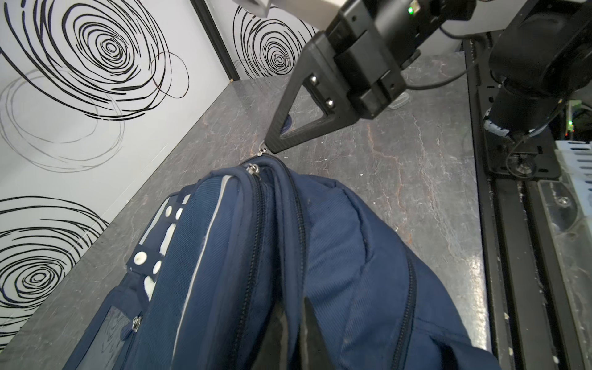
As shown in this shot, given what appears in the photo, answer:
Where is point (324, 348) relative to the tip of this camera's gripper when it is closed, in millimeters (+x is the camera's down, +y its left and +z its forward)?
(-5, -10, -30)

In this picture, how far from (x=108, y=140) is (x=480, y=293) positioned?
764mm

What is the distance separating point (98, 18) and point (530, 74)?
31.40 inches

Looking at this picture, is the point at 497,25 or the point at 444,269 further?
the point at 497,25

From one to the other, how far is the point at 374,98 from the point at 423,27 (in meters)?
0.068

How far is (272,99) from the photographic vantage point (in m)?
0.610

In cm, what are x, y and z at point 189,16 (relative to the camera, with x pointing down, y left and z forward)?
(-51.3, 33.2, 65.7)

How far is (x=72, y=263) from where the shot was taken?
0.479 meters

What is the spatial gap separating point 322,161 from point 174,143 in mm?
511

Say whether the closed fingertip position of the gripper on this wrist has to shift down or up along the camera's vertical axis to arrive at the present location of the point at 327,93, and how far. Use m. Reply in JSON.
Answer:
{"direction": "up", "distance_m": 0.120}

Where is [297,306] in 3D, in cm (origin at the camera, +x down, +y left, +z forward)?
(4.2, -0.1, 7.8)

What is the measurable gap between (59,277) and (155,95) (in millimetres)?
477

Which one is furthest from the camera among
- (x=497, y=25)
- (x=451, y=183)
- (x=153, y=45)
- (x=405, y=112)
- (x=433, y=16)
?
(x=153, y=45)

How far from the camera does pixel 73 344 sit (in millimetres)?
340

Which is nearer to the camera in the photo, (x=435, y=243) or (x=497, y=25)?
(x=435, y=243)

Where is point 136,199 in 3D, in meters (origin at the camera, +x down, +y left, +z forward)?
(0.026, 0.401, 0.526)

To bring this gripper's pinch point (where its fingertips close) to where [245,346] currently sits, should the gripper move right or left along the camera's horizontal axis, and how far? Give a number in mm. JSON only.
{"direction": "left", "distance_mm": 18}

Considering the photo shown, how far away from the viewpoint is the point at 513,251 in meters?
0.237

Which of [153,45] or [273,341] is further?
[153,45]

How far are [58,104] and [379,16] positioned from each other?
2.090 ft

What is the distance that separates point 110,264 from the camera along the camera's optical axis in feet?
1.381

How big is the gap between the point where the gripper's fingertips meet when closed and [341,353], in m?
0.031

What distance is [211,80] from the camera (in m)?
0.749

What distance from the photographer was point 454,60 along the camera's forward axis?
463 millimetres

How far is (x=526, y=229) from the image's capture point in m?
0.246

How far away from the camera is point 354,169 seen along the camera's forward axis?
37.1 centimetres

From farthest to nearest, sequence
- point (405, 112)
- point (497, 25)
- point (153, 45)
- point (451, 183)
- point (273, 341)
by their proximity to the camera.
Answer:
point (153, 45)
point (497, 25)
point (405, 112)
point (451, 183)
point (273, 341)
